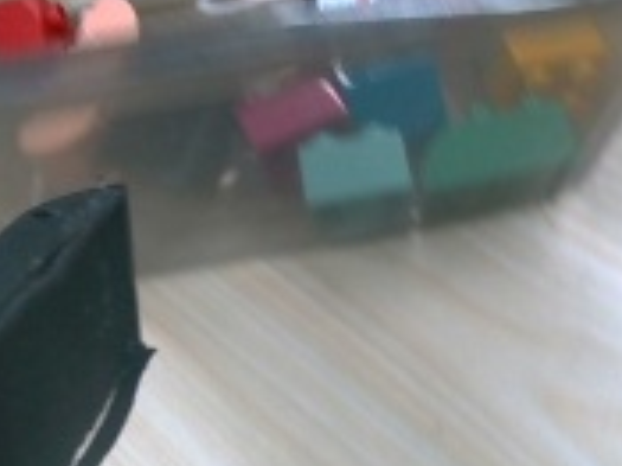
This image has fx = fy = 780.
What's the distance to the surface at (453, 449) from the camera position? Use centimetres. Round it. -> 23
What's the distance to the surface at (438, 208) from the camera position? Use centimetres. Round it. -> 25
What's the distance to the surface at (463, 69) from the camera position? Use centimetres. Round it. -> 17
